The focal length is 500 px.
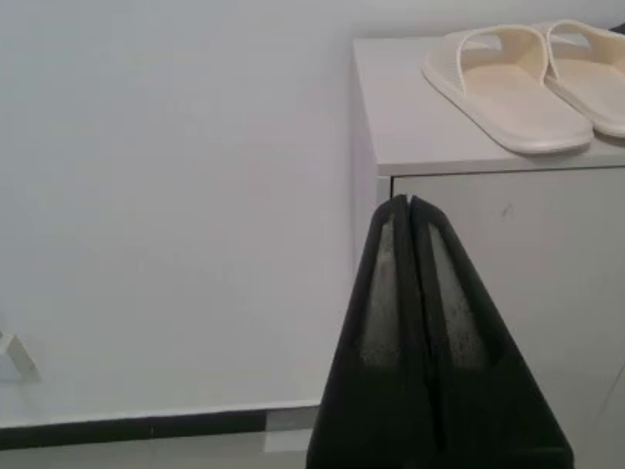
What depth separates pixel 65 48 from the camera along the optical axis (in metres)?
0.427

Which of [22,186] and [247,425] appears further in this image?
[247,425]

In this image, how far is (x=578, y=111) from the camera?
0.271 meters

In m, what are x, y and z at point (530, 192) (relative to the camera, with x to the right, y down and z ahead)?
(0.117, -0.023, 0.258)

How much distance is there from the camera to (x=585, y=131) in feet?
0.794

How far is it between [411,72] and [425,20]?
0.103m

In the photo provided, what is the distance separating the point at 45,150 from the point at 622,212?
47.2 centimetres

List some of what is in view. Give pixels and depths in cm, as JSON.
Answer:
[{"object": "cabinet", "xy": [523, 244], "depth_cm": 28.0}, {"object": "cream slippers", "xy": [552, 83], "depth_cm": 29.4}]

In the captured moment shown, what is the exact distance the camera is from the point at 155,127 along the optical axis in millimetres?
467

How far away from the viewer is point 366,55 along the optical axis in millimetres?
376

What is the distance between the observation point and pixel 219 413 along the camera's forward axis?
2.309 feet

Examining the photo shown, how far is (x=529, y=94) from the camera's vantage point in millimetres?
279

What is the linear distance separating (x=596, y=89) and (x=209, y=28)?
298 millimetres

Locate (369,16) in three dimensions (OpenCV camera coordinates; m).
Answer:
(0.048, -0.182, 0.413)

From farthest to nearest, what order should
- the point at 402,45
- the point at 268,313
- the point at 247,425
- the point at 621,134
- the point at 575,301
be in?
the point at 247,425, the point at 268,313, the point at 402,45, the point at 575,301, the point at 621,134

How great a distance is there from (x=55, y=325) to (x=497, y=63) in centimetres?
54.9

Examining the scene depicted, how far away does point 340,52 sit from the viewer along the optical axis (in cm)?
42.8

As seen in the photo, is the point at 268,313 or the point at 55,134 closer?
the point at 55,134
